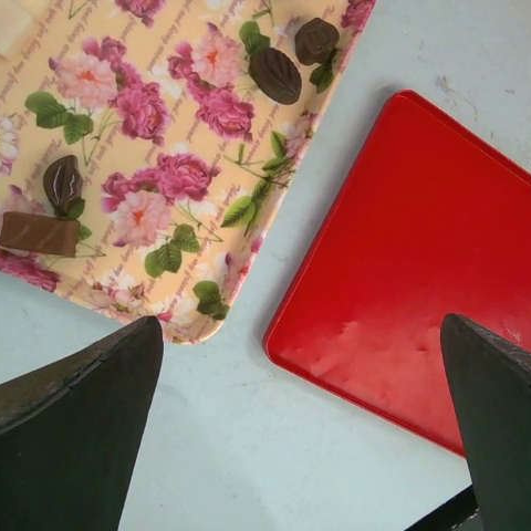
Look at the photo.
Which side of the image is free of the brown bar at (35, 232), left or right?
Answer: right
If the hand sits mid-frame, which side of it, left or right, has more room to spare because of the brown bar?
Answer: right
